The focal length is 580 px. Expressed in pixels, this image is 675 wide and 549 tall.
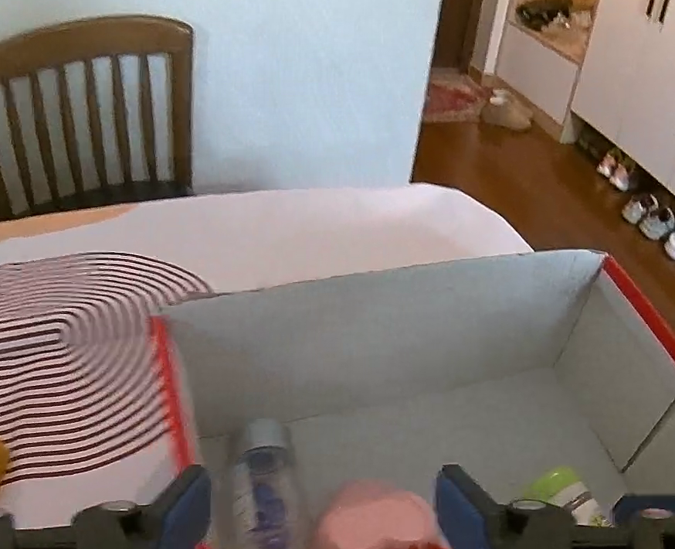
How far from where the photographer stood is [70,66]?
97.2 centimetres

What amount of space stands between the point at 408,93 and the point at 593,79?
4.597ft

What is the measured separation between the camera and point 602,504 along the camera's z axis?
1.055 feet

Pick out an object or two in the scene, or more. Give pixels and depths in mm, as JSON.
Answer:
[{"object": "cardboard box", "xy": [578, 318], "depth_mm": 378}]

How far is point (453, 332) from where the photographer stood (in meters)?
0.350

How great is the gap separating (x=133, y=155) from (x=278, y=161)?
12.67 inches

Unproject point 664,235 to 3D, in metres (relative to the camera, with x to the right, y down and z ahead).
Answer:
(1.242, -0.177, 1.953)

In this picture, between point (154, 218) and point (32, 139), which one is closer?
point (154, 218)

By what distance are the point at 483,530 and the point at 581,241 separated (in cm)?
203.6

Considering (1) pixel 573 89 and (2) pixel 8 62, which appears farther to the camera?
(1) pixel 573 89

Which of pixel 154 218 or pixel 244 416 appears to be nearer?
pixel 244 416

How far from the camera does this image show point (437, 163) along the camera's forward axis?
2.254 meters

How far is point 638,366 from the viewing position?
319 mm

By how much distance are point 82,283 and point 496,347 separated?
1.028 ft

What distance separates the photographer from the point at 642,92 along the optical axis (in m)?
1.974

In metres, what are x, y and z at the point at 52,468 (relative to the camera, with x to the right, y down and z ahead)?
(-0.172, 0.113, 0.303)

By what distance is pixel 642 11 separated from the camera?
1863 mm

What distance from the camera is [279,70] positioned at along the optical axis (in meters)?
1.142
